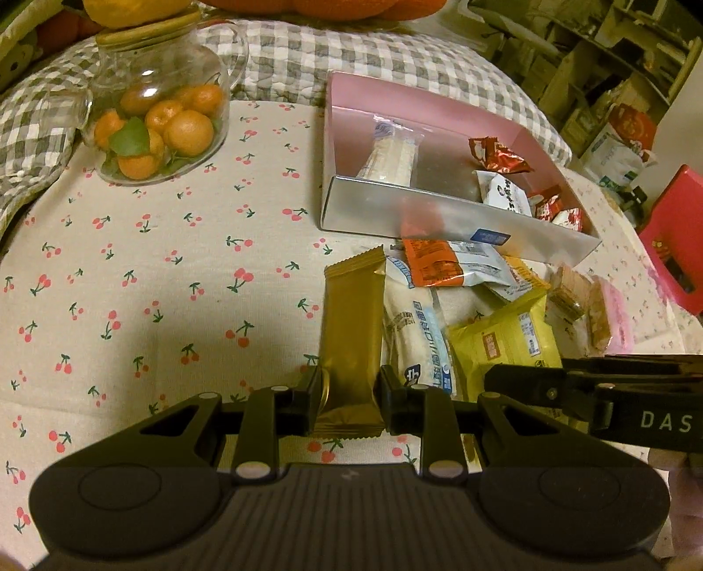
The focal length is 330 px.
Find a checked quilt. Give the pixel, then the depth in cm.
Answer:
(281,57), 26.8 cm

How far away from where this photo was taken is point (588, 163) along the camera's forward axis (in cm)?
129.8

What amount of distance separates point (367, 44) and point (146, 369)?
0.394 m

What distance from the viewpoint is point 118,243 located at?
180 mm

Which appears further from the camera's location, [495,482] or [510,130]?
[510,130]

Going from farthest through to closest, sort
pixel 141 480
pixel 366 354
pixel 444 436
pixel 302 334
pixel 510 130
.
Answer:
pixel 510 130
pixel 302 334
pixel 366 354
pixel 444 436
pixel 141 480

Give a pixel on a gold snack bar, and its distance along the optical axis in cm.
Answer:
(351,325), 16.3 cm

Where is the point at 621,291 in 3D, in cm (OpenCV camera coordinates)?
(31.7, -0.8, 28.1)

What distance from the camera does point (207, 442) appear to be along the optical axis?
0.236 ft

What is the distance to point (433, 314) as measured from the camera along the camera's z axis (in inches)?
7.20

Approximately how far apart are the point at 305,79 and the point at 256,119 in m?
0.075

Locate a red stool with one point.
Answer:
(677, 237)

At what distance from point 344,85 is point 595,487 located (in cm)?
36.6

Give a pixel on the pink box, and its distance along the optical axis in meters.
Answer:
[439, 215], 0.206 meters

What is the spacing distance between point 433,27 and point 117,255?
71.5 cm

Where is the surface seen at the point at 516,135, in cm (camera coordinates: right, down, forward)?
(21.4, -20.7, 33.9)

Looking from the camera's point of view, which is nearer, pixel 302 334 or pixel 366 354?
pixel 366 354

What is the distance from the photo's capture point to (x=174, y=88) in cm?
19.0

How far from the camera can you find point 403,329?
0.562 feet

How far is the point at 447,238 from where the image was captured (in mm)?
224

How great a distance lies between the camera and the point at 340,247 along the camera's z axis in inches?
8.53
